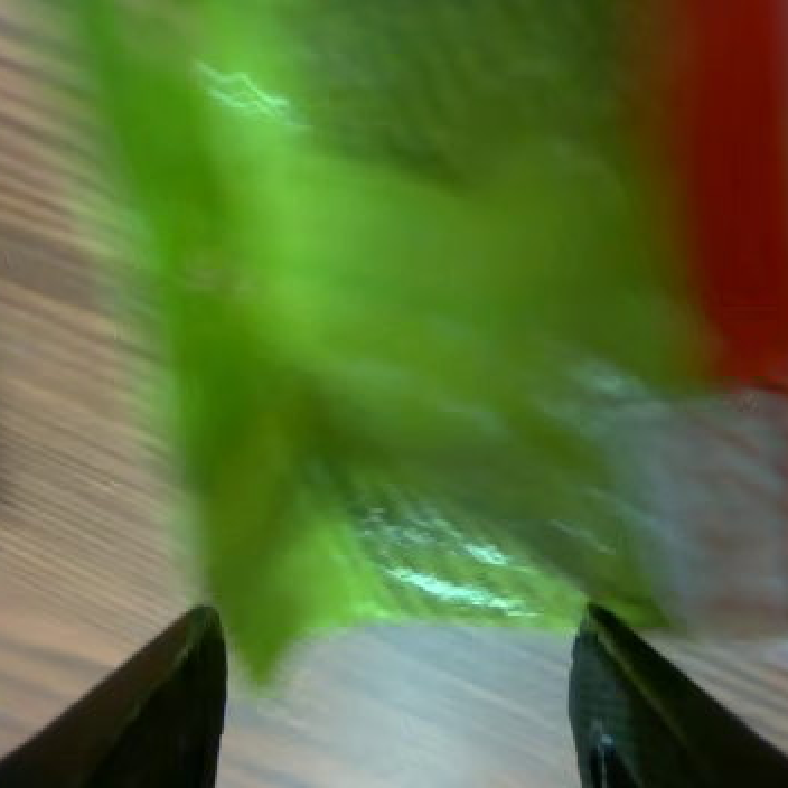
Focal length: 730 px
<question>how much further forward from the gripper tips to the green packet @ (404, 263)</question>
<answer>approx. 0.7 in</answer>
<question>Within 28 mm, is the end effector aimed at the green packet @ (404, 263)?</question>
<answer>nope</answer>
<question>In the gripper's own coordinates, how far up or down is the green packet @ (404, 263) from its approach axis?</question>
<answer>1.8 in up</answer>
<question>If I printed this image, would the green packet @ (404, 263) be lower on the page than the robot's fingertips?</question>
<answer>nope</answer>
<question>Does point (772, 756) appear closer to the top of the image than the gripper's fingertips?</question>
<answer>nope</answer>
